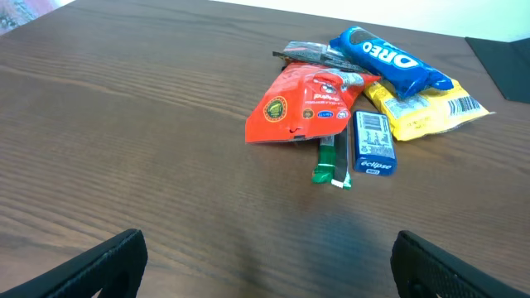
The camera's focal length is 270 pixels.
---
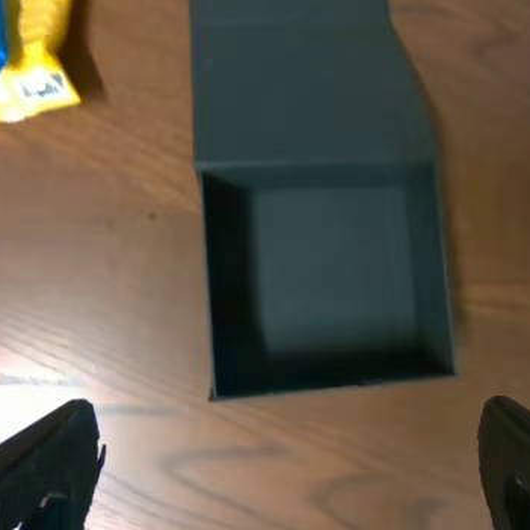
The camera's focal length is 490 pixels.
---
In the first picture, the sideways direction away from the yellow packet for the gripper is left.
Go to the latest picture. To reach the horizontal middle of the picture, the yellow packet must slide right.
